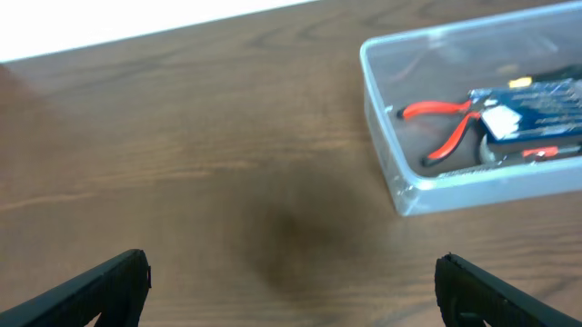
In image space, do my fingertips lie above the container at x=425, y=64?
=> No.
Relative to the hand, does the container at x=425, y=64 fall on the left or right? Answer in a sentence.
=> Relative to the end effector, the container at x=425, y=64 falls on the right.
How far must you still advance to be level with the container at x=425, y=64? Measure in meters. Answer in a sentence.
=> Projected onto the approach axis, the distance from the fingertips to the container at x=425, y=64 comes to 0.297 m.
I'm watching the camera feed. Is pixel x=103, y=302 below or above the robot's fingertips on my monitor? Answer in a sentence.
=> In the photo, pixel x=103, y=302 is below the robot's fingertips.
